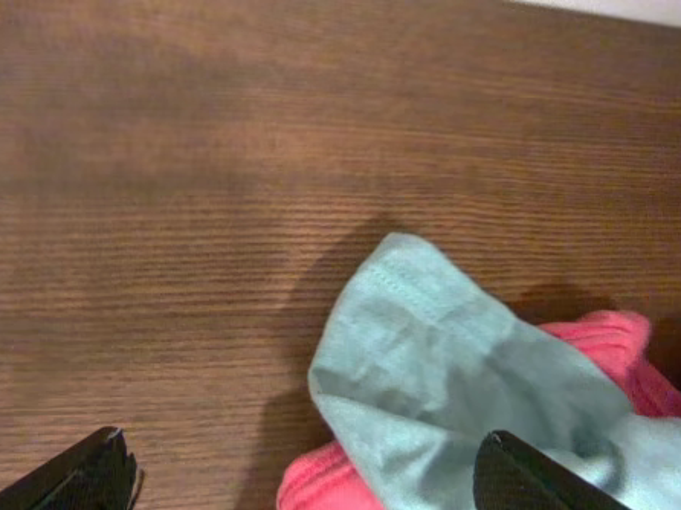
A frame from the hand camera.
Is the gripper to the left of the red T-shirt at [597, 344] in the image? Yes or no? Yes
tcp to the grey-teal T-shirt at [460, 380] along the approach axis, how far Roughly 62 millimetres.
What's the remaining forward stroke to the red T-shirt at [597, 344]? 81 millimetres more.
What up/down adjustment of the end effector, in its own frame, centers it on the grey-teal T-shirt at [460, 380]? The gripper should go 29 millimetres down.
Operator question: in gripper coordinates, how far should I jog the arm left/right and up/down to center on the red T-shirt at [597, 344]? It's 107 millimetres right and 27 millimetres down in the gripper's frame.
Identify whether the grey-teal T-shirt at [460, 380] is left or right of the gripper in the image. Right, judging by the image.
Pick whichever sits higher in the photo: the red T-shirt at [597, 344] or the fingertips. The red T-shirt at [597, 344] is higher in the photo.
